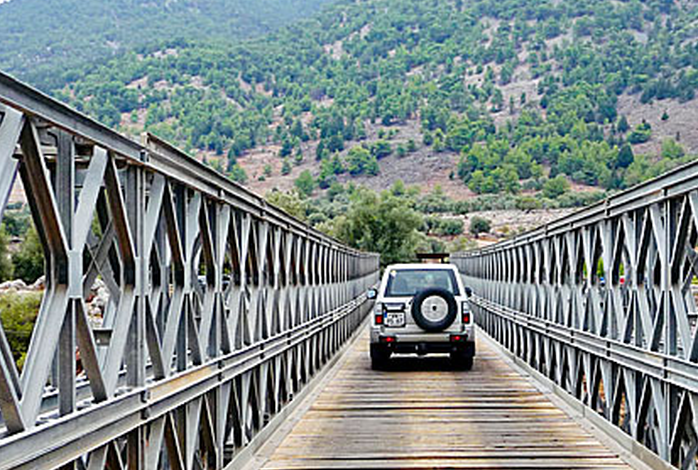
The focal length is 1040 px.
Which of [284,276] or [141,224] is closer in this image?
[141,224]

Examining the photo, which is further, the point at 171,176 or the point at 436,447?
the point at 436,447

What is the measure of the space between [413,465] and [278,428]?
7.72 feet

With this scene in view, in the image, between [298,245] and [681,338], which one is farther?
[298,245]

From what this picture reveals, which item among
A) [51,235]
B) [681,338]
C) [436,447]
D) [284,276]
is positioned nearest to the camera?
[51,235]

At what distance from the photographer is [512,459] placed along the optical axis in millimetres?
9622

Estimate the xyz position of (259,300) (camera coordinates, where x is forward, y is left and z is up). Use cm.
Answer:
(1055, 87, -65)

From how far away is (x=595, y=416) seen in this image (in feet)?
36.8

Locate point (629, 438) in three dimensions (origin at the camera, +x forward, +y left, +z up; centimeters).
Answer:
(954, -262, -191)

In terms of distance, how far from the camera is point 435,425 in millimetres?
11834

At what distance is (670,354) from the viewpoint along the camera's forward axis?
805 centimetres

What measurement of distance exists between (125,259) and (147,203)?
514mm

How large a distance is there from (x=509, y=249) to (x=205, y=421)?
43.5 ft

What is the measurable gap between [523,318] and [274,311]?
7.36 metres

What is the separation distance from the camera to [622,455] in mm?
9447

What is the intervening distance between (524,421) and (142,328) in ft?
22.3

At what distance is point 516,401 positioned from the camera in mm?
13719

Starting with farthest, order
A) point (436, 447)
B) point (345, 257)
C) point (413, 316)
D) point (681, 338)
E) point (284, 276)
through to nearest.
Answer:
point (345, 257) → point (413, 316) → point (284, 276) → point (436, 447) → point (681, 338)

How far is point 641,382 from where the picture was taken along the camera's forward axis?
31.3 feet

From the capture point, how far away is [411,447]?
10358 millimetres

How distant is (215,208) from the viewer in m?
8.39

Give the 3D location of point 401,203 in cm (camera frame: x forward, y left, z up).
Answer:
(5109, -259, 153)

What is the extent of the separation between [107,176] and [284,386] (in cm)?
787
